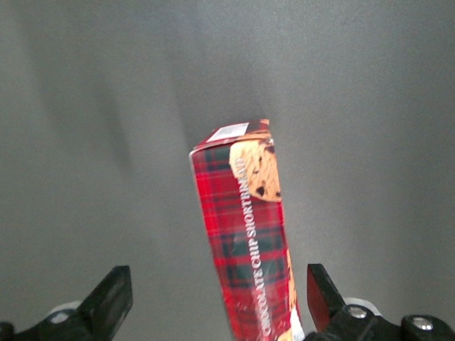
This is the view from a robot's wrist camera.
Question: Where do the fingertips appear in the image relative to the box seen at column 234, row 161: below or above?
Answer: Below

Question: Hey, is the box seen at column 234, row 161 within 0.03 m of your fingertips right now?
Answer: No

